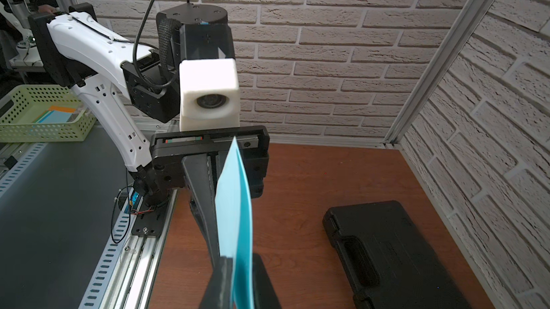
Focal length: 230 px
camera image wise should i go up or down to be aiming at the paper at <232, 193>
up
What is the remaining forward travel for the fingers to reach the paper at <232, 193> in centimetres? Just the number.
1.3
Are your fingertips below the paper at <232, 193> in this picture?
yes
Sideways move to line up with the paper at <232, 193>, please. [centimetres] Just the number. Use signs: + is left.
+0.5
